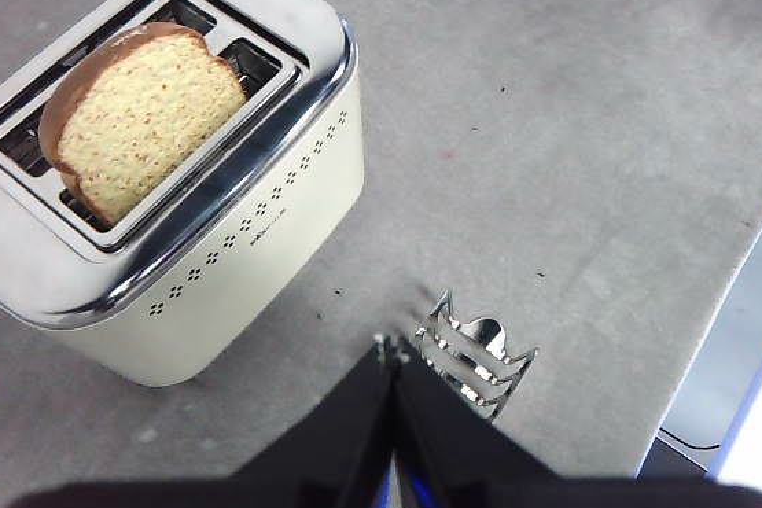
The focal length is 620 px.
Give the true size of the bread at (151, 94) along its longest axis. A rough figure will do. 10 centimetres
Ignore everything else; how wide is the bread at (151, 94)? A rough figure will do. 7 centimetres
10 centimetres: is the toaster at (151, 293) wider than that? yes
